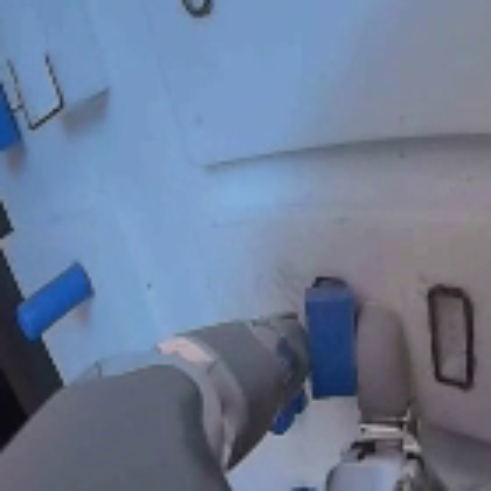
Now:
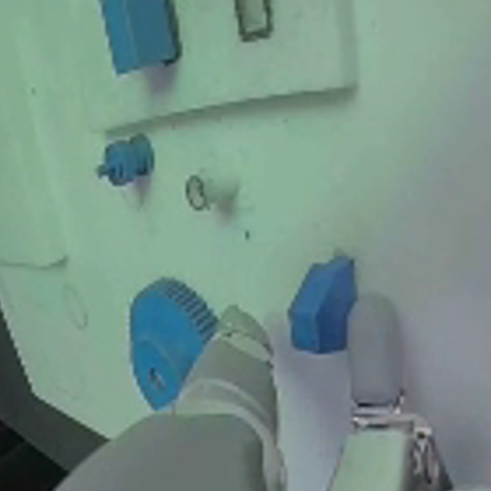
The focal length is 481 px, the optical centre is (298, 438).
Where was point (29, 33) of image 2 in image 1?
[143, 235]
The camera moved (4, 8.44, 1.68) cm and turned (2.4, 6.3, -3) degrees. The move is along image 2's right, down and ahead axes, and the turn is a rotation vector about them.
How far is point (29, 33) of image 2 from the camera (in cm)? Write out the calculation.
Match in image 1: (143, 235)
Lens distortion: too large to triangulate
Estimated depth ≈ 17.1 cm
